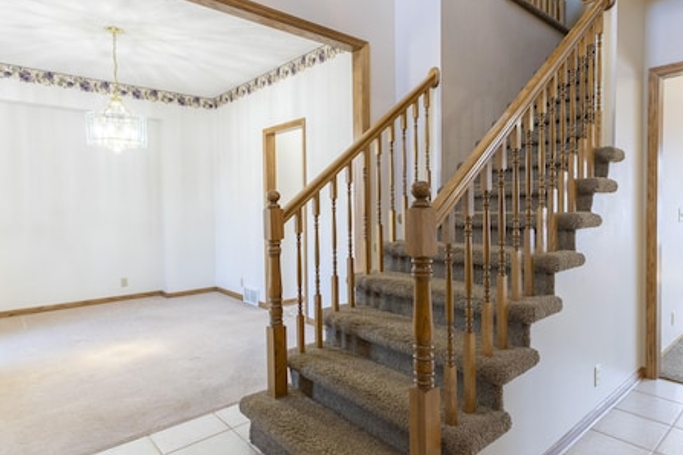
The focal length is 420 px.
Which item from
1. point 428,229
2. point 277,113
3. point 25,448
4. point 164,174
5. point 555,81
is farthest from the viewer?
point 164,174

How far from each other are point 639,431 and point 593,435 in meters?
0.27

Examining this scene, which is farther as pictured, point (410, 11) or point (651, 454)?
point (410, 11)

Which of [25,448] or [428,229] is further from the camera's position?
[25,448]

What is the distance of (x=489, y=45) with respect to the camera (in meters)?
3.23

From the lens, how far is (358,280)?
2650 mm

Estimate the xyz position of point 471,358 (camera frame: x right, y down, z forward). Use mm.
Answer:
(487, 483, 1523)

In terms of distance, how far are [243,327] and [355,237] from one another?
1.86 m

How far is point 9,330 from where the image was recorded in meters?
4.69

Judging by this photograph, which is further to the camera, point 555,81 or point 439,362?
point 555,81

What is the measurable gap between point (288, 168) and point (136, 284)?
2.53m

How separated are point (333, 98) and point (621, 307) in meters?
2.94

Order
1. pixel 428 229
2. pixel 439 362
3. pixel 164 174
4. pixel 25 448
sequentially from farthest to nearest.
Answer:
1. pixel 164 174
2. pixel 25 448
3. pixel 439 362
4. pixel 428 229

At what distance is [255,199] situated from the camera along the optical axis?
5.32m

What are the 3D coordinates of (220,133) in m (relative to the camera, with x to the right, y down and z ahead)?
(-1.59, -1.28, 6.02)

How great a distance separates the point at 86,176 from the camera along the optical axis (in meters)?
5.60

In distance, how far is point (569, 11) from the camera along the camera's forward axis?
452 cm

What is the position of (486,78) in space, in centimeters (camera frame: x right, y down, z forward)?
(117, -119, 323)

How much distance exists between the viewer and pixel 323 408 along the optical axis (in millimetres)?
2142

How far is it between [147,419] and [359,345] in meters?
1.35

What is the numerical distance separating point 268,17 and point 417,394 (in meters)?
2.20

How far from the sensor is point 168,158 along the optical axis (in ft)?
19.6

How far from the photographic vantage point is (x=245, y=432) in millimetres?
2434
